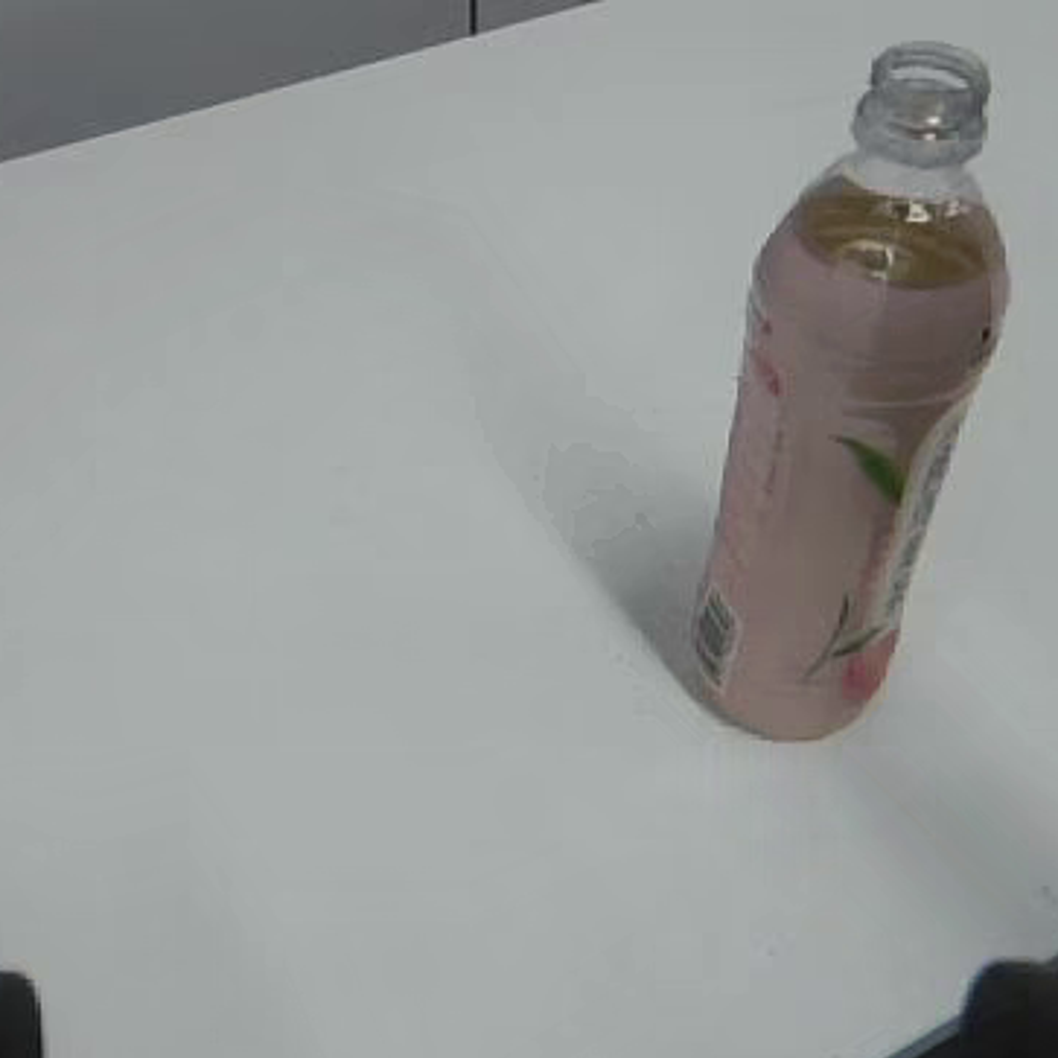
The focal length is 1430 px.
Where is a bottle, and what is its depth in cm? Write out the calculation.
Pixel: (881, 278)
Edges: (744, 353), (960, 425)
Span in the image = √((960 − 744)² + (425 − 353)²) = 228 px
True span ≈ 5.6 cm
Depth = focal length × true span ÷ span in the image = 1430 × 5.6 ÷ 228 = 35.1 cm
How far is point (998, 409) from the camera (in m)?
0.56
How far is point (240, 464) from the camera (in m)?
0.52
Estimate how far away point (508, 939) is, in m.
0.39
